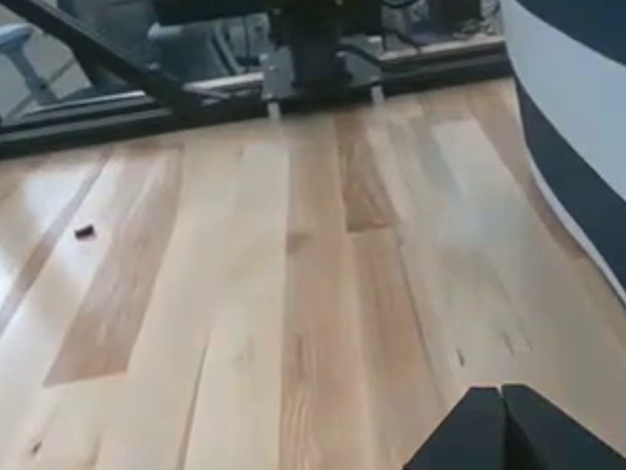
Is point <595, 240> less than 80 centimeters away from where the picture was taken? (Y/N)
Y.

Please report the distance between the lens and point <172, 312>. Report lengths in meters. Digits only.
0.442

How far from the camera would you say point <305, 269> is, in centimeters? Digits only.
45.8

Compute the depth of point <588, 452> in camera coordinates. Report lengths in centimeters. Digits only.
7.4

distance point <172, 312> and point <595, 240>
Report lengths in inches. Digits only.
10.2

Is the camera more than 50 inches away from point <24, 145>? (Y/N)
N.

